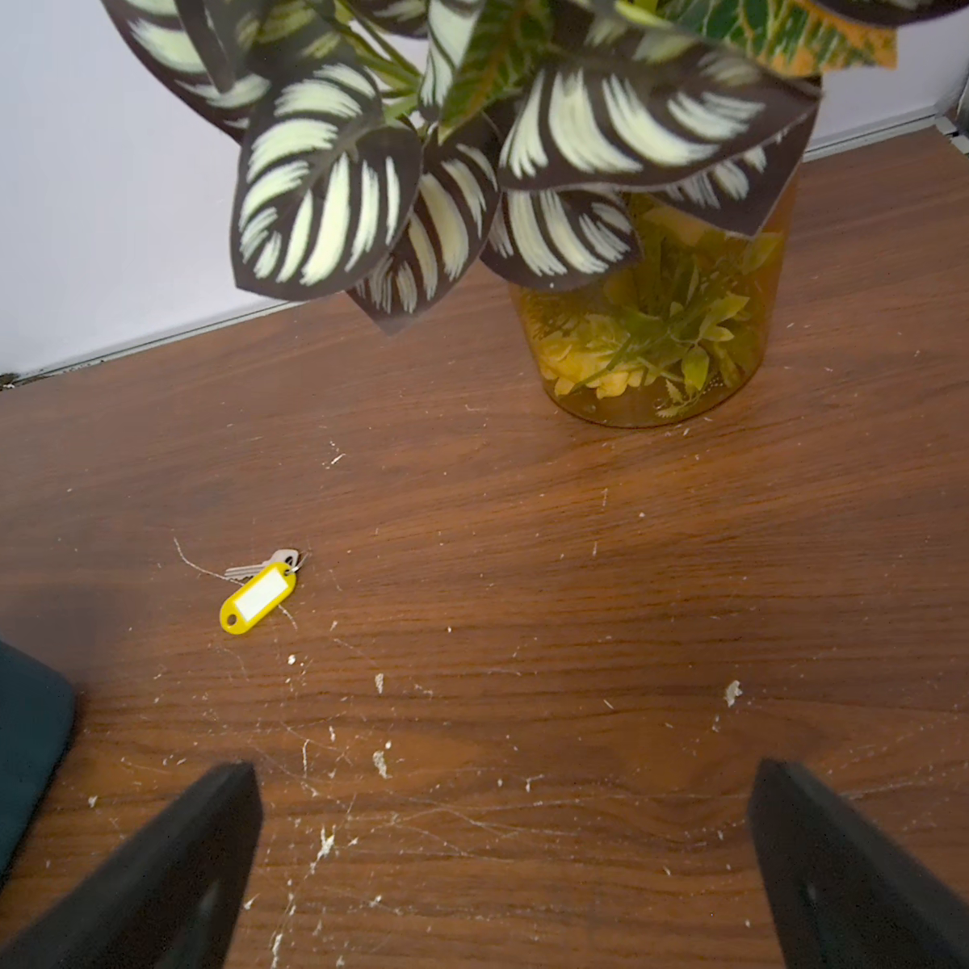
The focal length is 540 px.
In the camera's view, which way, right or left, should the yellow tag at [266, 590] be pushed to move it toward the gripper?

right

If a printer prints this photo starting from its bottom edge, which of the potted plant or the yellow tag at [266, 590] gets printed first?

the yellow tag

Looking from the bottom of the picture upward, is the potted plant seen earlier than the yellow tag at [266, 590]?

no

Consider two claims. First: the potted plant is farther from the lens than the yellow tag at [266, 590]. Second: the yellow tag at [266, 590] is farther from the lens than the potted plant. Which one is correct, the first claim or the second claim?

the second claim

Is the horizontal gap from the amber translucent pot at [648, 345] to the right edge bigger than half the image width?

no

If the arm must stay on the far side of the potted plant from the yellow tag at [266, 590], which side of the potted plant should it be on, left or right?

right

